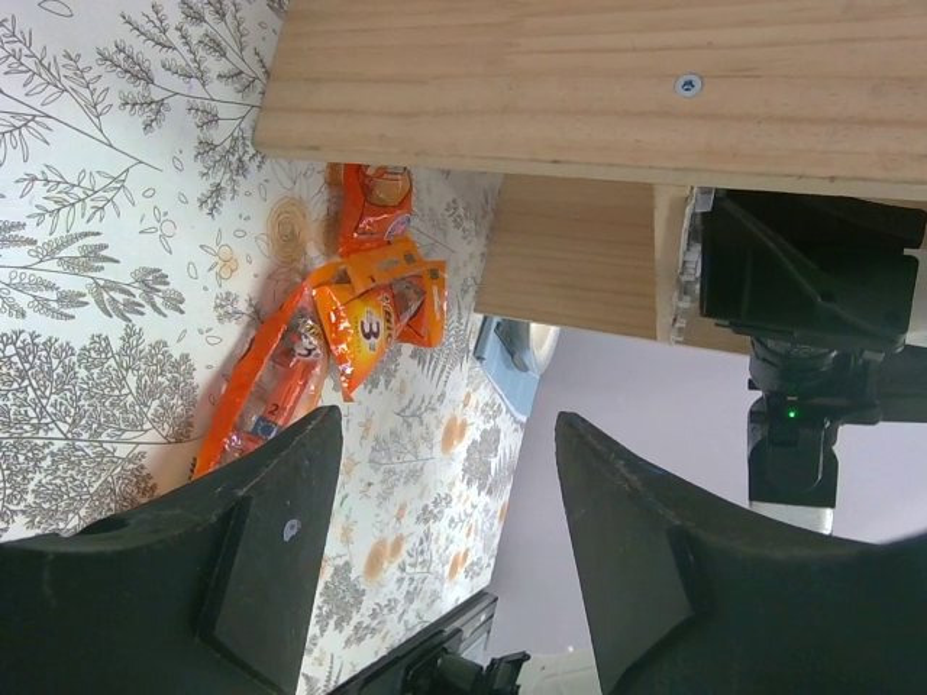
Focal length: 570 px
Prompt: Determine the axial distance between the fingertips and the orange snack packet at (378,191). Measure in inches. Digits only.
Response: 9.2

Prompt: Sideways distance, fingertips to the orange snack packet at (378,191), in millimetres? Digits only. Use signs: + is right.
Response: -48

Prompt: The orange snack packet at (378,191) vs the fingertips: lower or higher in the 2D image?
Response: higher

